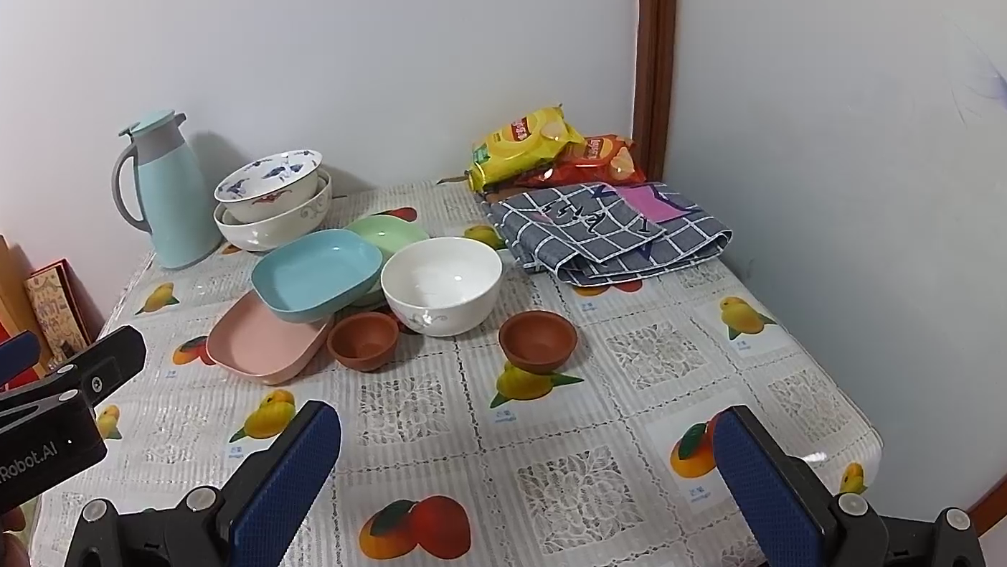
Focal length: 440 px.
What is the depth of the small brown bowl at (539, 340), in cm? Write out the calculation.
Real size: about 7.2 cm
Edge pixels: (499, 342), (577, 342)
Size in pixels = 577 - 499 = 78 px
Distance = focal length * real size / size in pixels = 440 * 7.2 / 78 = 40.6 cm
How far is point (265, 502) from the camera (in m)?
0.07
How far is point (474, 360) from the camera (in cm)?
41.3
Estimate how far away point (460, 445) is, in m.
0.34
